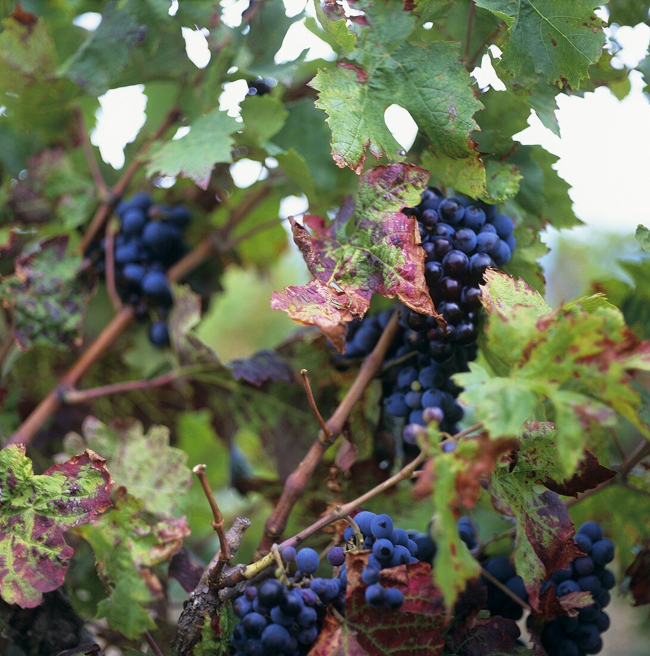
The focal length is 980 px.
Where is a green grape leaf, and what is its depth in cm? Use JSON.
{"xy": [361, 256], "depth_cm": 62.9}
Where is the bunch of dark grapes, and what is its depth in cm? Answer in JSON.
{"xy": [452, 299], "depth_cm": 62.0}
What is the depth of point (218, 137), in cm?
70.6
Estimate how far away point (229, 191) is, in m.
0.86
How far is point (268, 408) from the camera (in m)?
0.80
